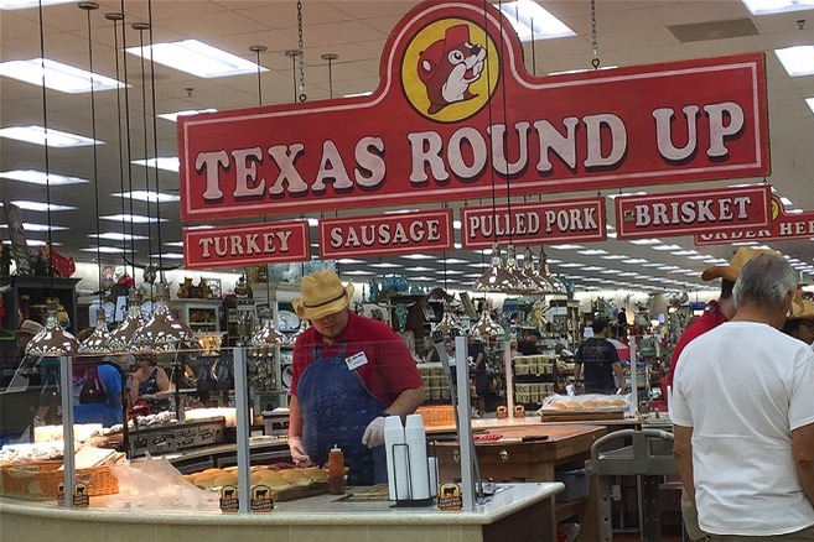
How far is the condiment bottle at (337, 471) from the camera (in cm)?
499.6
